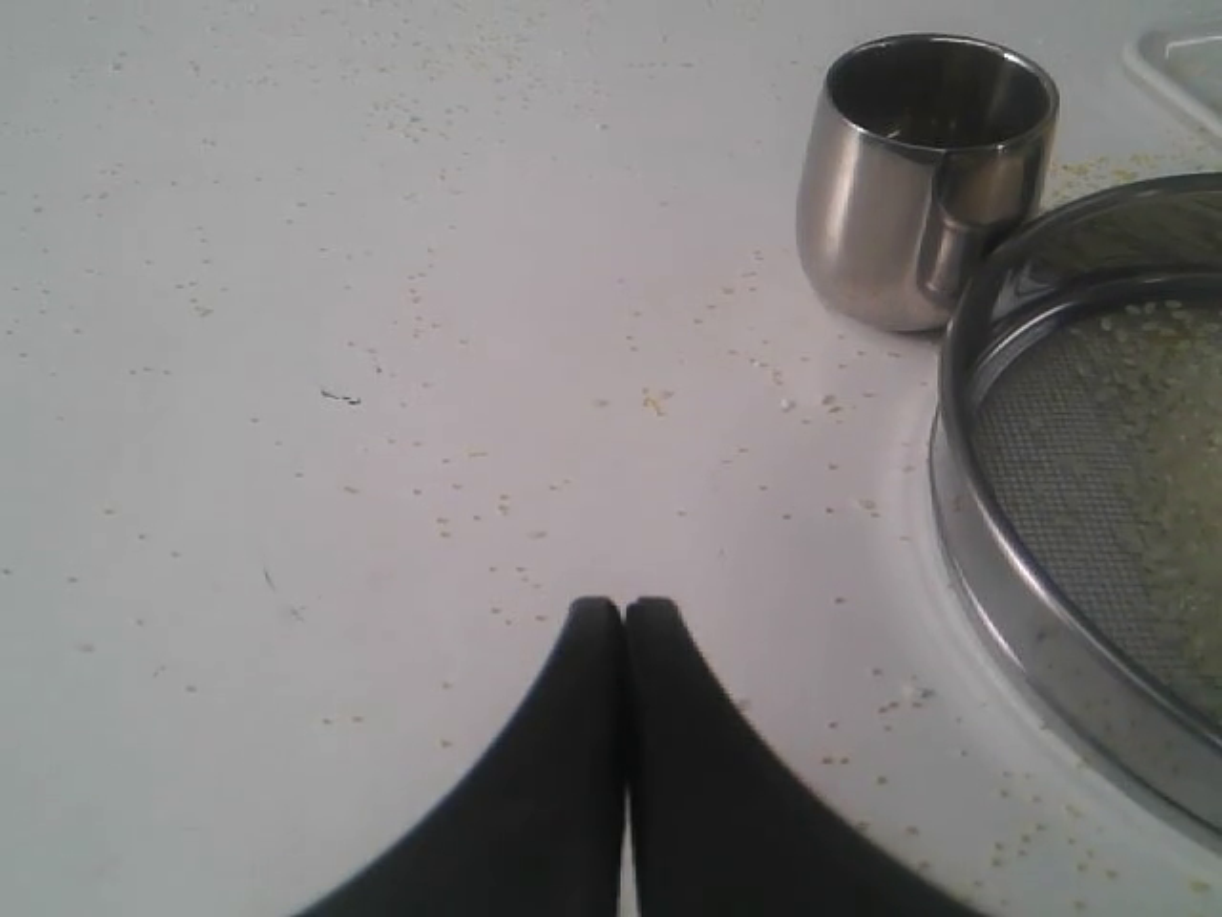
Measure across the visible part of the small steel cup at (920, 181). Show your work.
Physical size ~ 7.1 cm
Opposite edges: (806, 156), (1035, 207)
Size in pixels = sqrt((1035 - 806)**2 + (207 - 156)**2) = 235 px
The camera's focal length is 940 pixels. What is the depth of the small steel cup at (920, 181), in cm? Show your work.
Distance from the camera = focal length * physical size / size in pixels = 940 * 7.1 / 235 = 28.4 cm
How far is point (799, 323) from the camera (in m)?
0.337
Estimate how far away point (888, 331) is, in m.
0.329
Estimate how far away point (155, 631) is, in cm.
26.5
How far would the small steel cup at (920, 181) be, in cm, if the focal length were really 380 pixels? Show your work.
Distance from the camera = focal length * physical size / size in pixels = 380 * 7.1 / 235 = 11.5 cm
